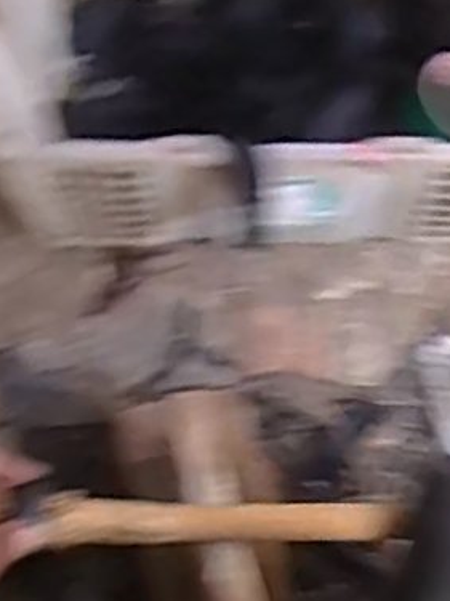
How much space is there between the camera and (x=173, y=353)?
0.775 m

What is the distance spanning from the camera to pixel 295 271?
0.809m

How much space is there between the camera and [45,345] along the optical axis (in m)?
0.776

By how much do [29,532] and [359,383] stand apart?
323 millimetres

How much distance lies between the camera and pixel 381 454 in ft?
2.415

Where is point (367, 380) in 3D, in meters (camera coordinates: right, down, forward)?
(0.120, 0.068, 0.766)

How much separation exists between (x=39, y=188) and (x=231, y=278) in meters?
0.178

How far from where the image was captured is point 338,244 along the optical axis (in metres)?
0.794

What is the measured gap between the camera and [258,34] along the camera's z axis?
0.820 meters

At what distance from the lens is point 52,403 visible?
76.9 cm

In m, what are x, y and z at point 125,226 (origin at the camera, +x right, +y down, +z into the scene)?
(-0.081, -0.059, 0.788)

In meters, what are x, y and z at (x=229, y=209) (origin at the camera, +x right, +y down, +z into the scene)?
(0.005, -0.071, 0.744)

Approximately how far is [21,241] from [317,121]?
273mm

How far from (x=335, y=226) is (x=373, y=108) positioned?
10.5 cm

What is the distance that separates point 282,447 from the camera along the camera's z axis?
73.3cm

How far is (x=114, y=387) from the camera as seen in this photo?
77.2 cm
